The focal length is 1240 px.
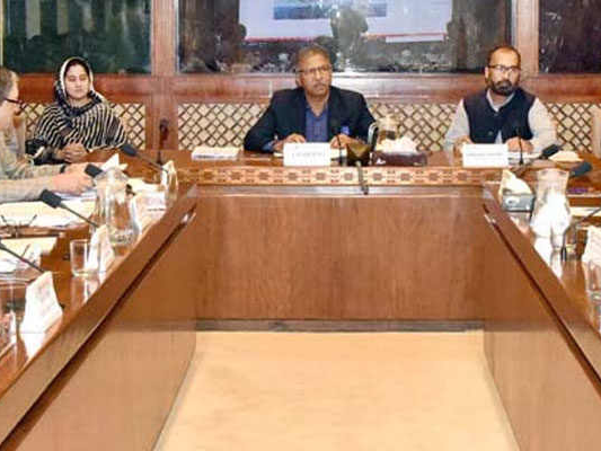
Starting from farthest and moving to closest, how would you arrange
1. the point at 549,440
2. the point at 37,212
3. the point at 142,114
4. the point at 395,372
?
the point at 142,114, the point at 395,372, the point at 37,212, the point at 549,440

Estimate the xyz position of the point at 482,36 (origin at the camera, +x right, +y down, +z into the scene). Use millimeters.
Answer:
(1132, -1178, 7765)

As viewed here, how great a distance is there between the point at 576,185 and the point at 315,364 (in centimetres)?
120

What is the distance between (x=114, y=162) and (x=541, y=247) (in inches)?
68.9

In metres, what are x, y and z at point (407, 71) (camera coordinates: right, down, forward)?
(0.66, -0.95, 7.71)

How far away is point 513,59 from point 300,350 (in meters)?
1.78

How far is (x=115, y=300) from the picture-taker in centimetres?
304

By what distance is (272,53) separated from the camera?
779 cm

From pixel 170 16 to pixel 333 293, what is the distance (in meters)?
3.17

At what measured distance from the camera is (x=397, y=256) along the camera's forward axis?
5.06 m

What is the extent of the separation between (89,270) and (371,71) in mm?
4987

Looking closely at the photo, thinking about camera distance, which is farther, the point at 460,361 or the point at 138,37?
the point at 138,37

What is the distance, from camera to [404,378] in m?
4.60

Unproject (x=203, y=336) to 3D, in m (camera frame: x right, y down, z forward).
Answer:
(-0.40, 0.46, 5.12)

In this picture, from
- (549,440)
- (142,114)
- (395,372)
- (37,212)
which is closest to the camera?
(549,440)

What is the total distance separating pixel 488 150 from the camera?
5.08 metres

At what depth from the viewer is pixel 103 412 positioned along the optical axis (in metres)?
2.83

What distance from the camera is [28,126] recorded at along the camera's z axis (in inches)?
299

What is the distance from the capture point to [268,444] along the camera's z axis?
3.87 meters

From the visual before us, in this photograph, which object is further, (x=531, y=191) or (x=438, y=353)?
(x=438, y=353)

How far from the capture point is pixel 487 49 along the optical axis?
7.76m

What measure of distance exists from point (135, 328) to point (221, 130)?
14.4ft

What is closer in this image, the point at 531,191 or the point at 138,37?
the point at 531,191
